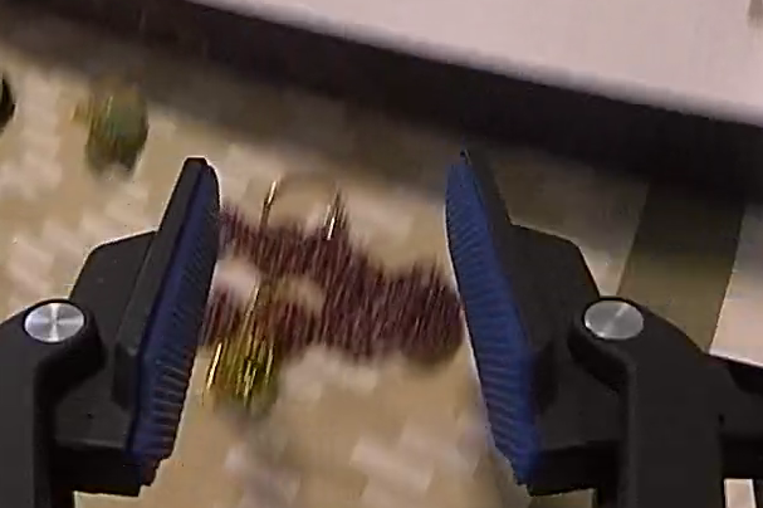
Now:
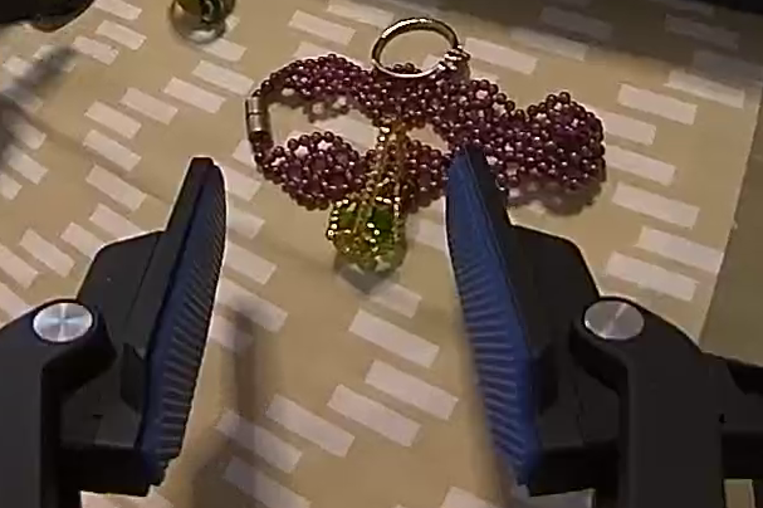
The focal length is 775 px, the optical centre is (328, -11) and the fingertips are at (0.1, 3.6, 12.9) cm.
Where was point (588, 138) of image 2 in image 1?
[446, 310]
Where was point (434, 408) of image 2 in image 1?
out of view
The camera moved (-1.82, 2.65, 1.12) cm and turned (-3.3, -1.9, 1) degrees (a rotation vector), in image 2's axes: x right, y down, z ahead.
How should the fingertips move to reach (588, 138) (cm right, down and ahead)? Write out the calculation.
Match in image 1: (446, 310)
Lens distortion: too large to triangulate
Estimated depth ~ 13.7 cm
Right of the camera ~ 4.9 cm
Down from the camera ~ 2.8 cm
Offset = (right, down, depth) - fingertips = (4.9, 2.8, 13.7) - (0.1, 3.6, 12.9) = (4.8, -0.8, 0.8) cm
Between the fingers? maybe
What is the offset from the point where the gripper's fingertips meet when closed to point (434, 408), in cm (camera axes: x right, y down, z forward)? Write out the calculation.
Match in image 1: out of view, so can't triangulate
Estimated depth ~ 11.4 cm
Right of the camera ~ 1.8 cm
Down from the camera ~ 6.9 cm
Offset = (right, down, depth) - fingertips = (1.8, 6.9, 11.4) - (0.1, 3.6, 12.9) = (1.7, 3.3, -1.5) cm
Between the fingers? no
